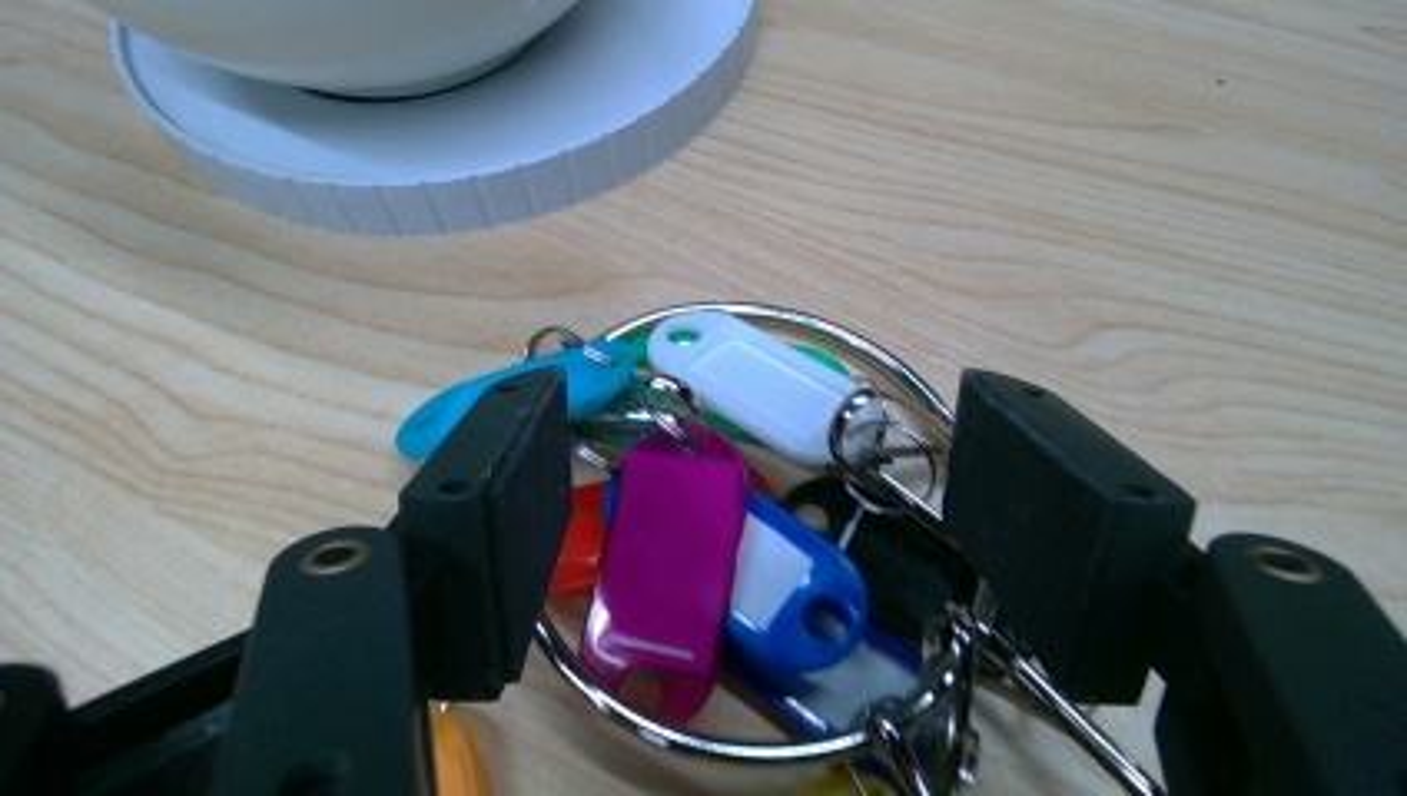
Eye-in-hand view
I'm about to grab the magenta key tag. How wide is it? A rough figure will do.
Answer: about 0.02 metres
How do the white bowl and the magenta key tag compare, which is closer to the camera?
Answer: the magenta key tag
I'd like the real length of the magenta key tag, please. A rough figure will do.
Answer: about 0.05 metres
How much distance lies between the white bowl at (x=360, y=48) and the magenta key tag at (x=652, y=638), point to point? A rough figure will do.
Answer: about 0.12 metres
